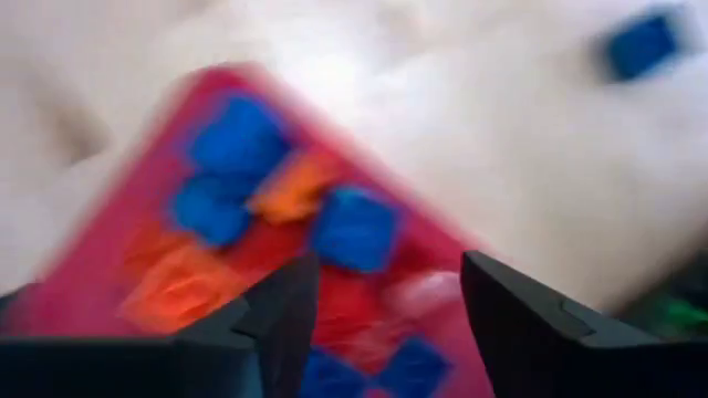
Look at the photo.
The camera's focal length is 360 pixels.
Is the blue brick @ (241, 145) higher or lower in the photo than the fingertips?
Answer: Higher.
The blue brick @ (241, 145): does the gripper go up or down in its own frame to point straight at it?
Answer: Up.
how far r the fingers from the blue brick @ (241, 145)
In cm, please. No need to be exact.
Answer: 7 cm.
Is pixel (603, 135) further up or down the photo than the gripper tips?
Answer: Up.
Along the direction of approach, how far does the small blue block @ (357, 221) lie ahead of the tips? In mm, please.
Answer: 41 mm.
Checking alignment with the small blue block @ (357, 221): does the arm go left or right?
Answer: Left.
